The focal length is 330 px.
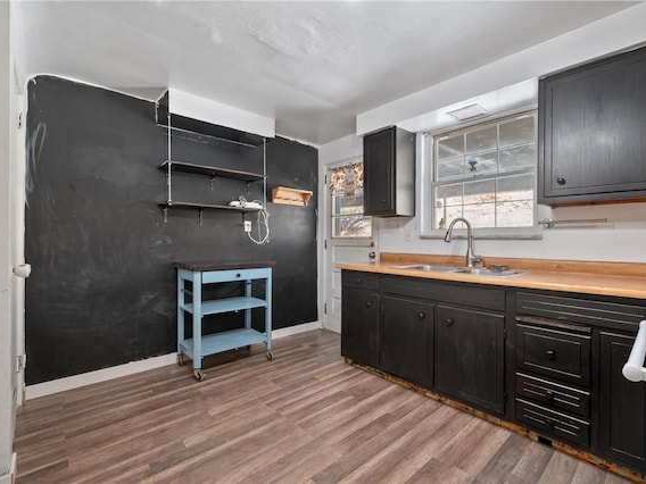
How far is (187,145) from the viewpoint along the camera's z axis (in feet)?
10.4

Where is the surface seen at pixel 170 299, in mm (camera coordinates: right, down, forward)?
(-1395, 525, 3040)

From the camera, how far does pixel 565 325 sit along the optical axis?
1.71 m

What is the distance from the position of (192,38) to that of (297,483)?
2580 mm

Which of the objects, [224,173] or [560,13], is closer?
[560,13]

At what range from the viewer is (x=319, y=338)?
3.84m

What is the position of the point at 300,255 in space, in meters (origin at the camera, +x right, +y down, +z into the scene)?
(-0.27, 0.16, 4.07)

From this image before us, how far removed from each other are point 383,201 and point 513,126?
3.95 feet

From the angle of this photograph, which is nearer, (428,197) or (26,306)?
(26,306)

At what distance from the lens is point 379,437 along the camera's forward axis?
6.15ft

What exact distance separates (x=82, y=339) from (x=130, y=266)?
64 cm

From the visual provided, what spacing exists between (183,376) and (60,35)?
253 centimetres

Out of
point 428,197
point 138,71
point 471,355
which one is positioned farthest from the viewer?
point 428,197

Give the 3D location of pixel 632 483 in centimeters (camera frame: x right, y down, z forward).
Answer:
(145, 113, 150)

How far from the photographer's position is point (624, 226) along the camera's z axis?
197cm

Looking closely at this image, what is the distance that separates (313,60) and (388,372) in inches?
95.5

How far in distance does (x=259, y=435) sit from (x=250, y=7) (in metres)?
2.42

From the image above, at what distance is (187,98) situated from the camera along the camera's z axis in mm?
2878

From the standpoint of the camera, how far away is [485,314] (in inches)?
79.9

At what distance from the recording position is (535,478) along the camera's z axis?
154 cm

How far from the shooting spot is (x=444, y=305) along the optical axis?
2.24 metres

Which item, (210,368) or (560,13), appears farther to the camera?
(210,368)

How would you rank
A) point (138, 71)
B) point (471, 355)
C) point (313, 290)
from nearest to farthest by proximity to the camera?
point (471, 355) → point (138, 71) → point (313, 290)
